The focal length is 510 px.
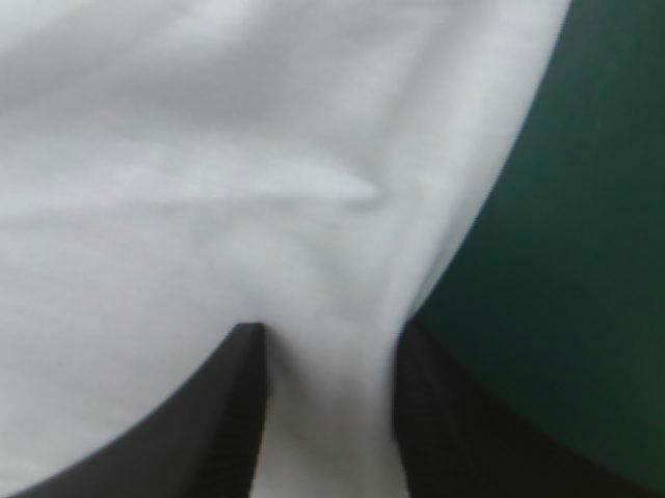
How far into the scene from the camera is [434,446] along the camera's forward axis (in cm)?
8.3

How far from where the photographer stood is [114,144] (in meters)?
0.109

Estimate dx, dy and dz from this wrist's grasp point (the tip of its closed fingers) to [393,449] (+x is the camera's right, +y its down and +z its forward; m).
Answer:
(0.015, 0.026, 0.010)

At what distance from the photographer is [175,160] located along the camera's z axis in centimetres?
11.0

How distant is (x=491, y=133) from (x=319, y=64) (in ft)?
0.123

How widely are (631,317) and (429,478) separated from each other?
0.214 feet

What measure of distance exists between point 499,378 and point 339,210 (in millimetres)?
58

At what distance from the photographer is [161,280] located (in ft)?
0.387

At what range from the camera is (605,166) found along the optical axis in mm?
108

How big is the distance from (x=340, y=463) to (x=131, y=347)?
61 mm

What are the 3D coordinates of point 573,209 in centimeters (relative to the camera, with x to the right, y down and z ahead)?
(5.2, -0.3, 11.1)

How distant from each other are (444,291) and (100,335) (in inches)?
3.21

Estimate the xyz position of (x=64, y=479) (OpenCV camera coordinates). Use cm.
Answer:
(-3.1, 3.1, 6.1)

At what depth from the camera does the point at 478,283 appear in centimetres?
11.7

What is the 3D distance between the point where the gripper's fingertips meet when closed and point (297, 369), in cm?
1.0

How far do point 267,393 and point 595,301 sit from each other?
0.079 meters

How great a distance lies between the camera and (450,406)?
81mm

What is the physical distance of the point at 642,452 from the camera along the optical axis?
0.437ft

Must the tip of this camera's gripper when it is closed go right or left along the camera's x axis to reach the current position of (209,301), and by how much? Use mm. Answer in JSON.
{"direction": "left", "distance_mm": 29}

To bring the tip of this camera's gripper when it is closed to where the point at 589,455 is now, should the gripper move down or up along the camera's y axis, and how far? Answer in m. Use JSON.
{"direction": "down", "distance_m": 0.028}

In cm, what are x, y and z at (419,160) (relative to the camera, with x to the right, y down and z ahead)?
(1.9, -1.3, 10.8)

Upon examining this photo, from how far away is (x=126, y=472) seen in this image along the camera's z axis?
63 millimetres
